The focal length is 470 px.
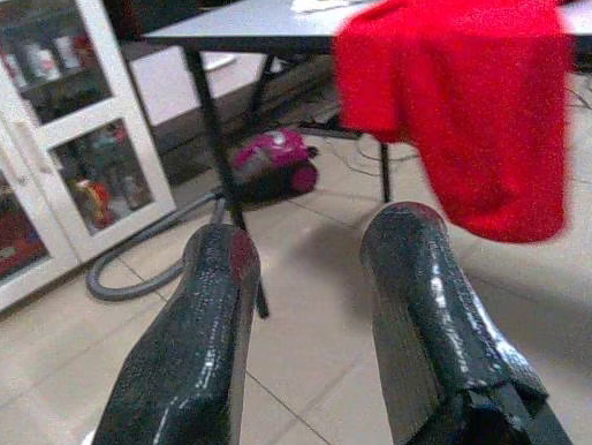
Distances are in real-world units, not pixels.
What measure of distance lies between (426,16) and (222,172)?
532mm

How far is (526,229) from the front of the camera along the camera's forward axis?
49.4 centimetres

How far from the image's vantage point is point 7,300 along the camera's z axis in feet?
4.101

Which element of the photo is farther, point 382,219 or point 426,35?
point 426,35

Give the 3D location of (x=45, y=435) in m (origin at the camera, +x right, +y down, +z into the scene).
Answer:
(-0.531, 0.450, 0.974)

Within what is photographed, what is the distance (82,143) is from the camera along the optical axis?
1279mm

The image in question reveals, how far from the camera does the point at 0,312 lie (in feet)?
4.314

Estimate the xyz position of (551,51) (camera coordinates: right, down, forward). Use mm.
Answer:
(215, -145, 403)

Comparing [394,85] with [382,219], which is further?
[394,85]

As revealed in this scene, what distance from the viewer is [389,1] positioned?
0.539 metres

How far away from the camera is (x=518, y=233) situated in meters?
0.498

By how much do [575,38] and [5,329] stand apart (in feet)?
4.652

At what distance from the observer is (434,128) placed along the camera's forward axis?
49.4cm

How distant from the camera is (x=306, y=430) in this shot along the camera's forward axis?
0.897 m

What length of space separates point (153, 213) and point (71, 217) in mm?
255

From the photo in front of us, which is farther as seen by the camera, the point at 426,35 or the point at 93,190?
the point at 93,190

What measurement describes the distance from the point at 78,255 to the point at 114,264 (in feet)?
0.356

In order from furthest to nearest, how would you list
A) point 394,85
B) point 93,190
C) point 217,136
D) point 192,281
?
point 93,190, point 217,136, point 394,85, point 192,281

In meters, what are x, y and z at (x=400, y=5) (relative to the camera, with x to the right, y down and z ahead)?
(0.118, -0.247, 0.535)

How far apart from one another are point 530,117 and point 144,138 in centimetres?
115.5

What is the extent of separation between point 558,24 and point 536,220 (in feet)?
0.610

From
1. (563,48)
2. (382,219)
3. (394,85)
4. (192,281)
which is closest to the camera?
(192,281)

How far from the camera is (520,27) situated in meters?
0.414
